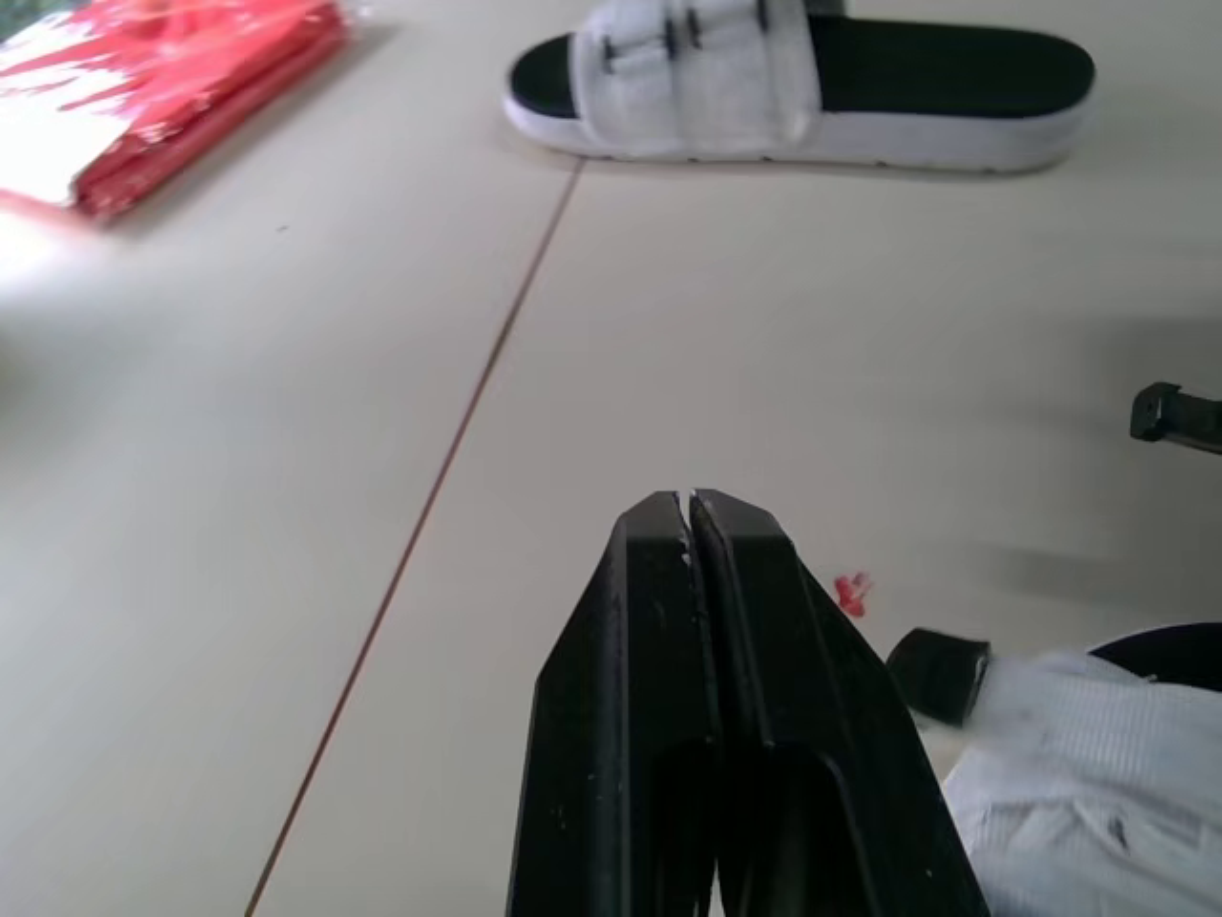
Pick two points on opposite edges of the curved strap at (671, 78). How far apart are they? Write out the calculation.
True size ≈ 10.3 cm
Opposite edges: (573, 78), (818, 78)
Apparent size = 818 - 573 = 245 px
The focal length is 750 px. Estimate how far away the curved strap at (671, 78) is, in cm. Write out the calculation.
Depth = focal length · true size / apparent size = 750 · 10.3 / 245 = 31.5 cm
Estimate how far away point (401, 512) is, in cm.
24.1
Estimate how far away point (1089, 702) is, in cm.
13.7
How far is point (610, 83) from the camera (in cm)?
31.7
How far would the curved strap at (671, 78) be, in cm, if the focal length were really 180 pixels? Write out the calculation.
Depth = focal length · true size / apparent size = 180 · 10.3 / 245 = 7.6 cm
